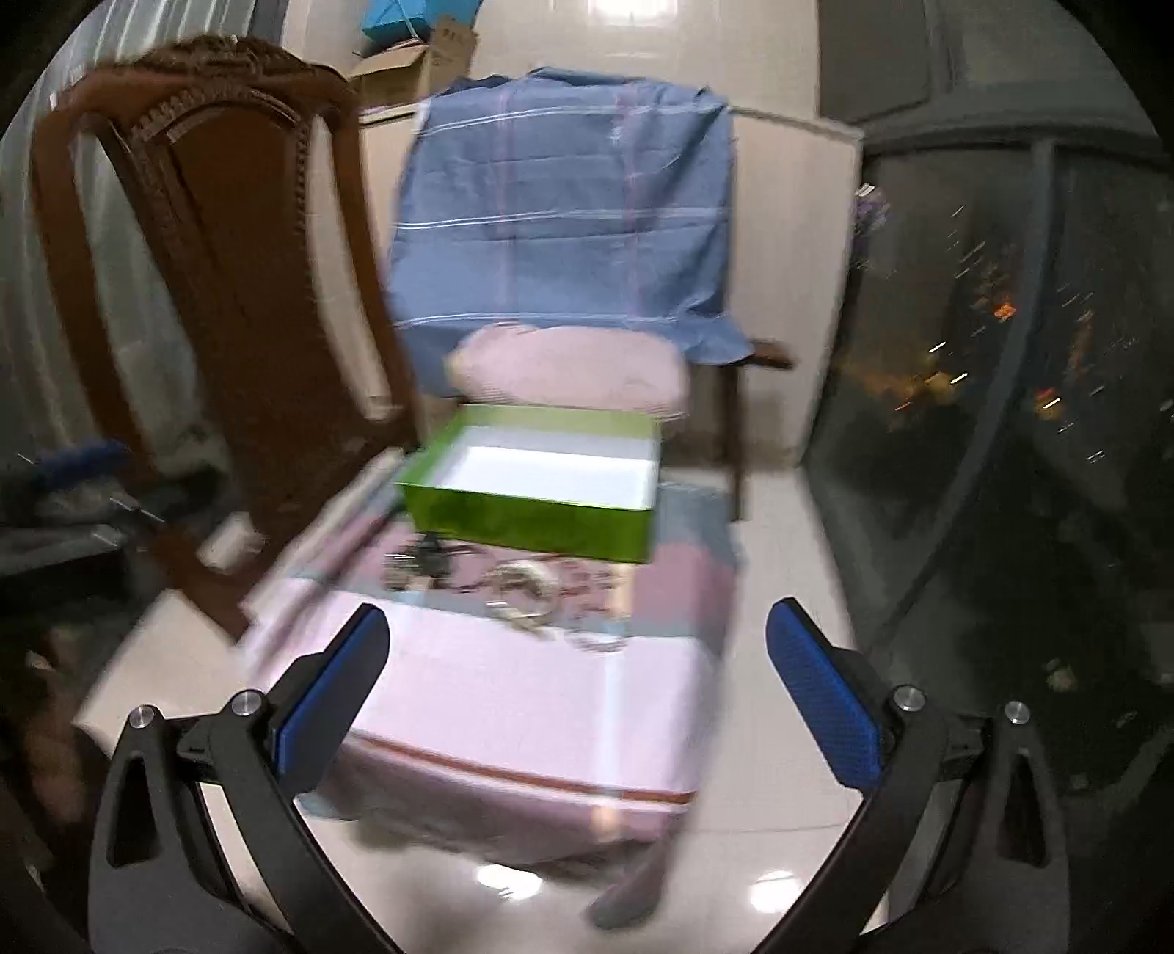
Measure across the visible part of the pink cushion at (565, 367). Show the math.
Real span ≈ 41.8 cm
Edge pixels: (451, 355), (688, 380)
Span in pixels = sqrt((688 - 451)^2 + (380 - 355)^2) = 238 px
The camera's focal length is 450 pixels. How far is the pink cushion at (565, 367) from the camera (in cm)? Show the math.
Distance from the camera = focal length * real span / span in pixels = 450 * 41.8 / 238 = 79.0 cm
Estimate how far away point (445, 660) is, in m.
0.369
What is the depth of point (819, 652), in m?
0.080
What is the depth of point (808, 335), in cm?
117.5
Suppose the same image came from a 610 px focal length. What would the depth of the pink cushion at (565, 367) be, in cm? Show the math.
Distance from the camera = focal length * real span / span in pixels = 610 * 41.8 / 238 = 107.1 cm
